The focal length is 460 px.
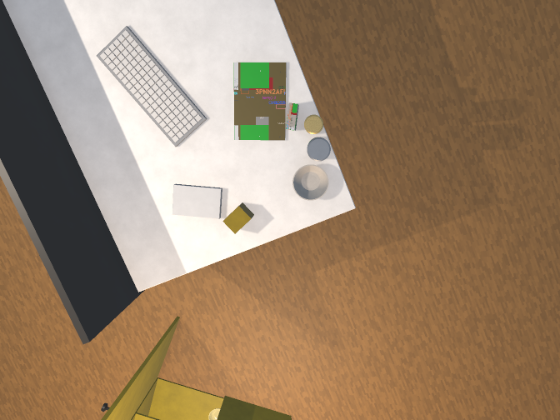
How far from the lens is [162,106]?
139.6cm

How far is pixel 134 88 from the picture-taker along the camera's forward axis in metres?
1.393

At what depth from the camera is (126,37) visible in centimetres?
136.9

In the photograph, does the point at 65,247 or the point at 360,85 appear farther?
the point at 360,85

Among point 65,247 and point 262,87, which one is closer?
point 65,247

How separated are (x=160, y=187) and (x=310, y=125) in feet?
1.722

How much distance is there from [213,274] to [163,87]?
1002mm

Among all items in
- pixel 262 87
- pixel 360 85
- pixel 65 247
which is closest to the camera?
pixel 65 247

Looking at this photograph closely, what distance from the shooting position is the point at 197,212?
4.710 ft

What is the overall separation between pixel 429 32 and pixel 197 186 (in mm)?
1184

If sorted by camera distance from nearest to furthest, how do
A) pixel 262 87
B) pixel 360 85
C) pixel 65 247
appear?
pixel 65 247, pixel 262 87, pixel 360 85

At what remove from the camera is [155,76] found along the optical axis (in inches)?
54.42

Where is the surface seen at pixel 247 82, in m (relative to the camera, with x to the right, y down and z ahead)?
(-0.096, -0.377, 1.374)

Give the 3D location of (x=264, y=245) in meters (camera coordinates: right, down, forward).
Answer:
(-0.071, 0.161, 2.095)

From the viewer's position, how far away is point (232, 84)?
4.552 ft

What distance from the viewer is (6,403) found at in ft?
7.620

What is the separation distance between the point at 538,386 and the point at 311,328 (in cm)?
106.5

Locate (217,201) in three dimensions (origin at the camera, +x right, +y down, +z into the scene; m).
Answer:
(-0.192, -0.027, 1.425)

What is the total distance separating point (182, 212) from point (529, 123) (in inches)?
58.15

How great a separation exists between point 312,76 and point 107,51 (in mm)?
878

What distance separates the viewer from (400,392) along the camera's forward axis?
216.7 cm

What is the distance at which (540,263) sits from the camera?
2.023 m
